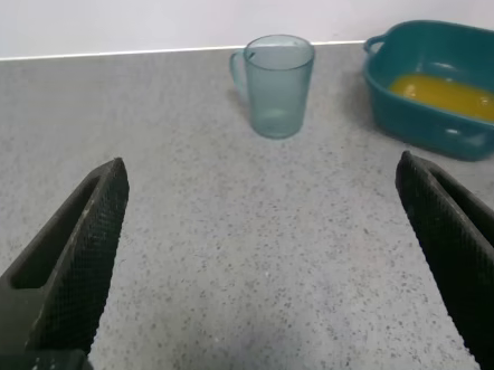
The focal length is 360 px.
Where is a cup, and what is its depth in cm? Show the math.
Pixel: (278, 85)
Opposite edges: (259, 134), (277, 35)
Apparent size = sqrt((277 - 259)^2 + (134 - 35)^2) = 101 px
True size: about 12.5 cm
Depth = focal length * true size / apparent size = 360 * 12.5 / 101 = 44.6 cm
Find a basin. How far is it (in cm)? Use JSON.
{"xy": [466, 64], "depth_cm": 51.1}
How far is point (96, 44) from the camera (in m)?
0.658
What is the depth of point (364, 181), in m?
0.425
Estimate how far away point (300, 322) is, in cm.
32.1
